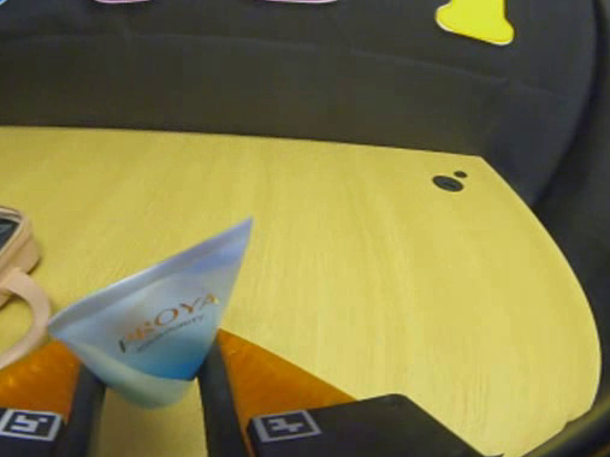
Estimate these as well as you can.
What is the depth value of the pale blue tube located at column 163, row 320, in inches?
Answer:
3.8 in
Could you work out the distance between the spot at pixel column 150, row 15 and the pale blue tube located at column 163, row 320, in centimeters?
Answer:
54.6 cm
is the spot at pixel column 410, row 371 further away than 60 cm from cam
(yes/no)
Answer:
no
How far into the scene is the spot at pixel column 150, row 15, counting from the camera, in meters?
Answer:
0.428 m
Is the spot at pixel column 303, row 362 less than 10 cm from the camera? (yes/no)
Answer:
no
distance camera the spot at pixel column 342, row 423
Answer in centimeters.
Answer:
8.0 cm
